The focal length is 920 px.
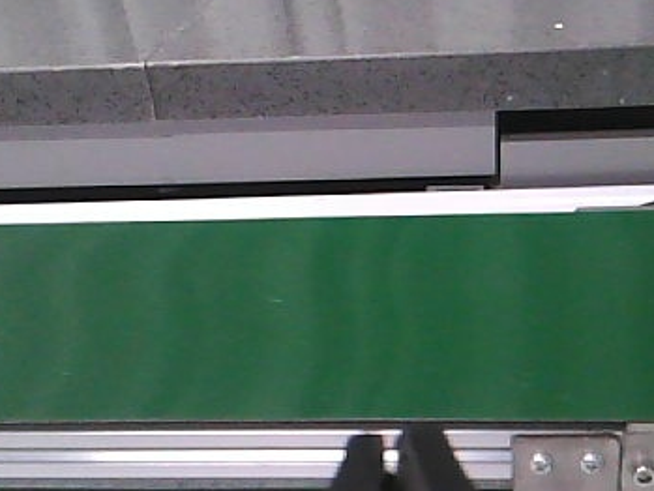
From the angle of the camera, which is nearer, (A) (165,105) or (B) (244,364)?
(B) (244,364)

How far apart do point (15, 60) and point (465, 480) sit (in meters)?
0.578

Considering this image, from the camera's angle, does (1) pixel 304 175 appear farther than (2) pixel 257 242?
Yes

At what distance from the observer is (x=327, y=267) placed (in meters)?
0.389

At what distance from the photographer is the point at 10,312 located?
38.1 cm

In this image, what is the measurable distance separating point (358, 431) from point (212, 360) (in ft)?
0.221

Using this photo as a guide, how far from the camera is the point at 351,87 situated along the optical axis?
573 millimetres

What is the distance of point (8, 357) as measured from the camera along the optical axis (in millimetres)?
352

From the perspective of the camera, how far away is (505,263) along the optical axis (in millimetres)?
377

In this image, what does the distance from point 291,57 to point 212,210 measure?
0.113 meters

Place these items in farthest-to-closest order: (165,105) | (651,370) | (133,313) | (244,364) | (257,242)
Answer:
(165,105) → (257,242) → (133,313) → (244,364) → (651,370)

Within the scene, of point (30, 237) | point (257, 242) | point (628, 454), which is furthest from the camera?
point (30, 237)

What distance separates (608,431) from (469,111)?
32.4 cm

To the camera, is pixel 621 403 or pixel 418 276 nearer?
pixel 621 403

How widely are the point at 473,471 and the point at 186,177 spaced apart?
15.02 inches

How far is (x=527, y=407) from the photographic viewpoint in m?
0.294

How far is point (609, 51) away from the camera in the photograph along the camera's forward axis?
54.1cm

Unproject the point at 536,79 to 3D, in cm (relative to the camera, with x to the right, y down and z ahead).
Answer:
(12.8, -10.1, 55.5)

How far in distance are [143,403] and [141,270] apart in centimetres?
9.6

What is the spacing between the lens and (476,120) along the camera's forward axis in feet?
1.916

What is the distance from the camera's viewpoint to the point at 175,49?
61.1 centimetres

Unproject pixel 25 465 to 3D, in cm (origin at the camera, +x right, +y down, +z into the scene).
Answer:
(-10.1, 7.4, 31.9)

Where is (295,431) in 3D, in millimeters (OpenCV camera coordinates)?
(-10, 60, 300)
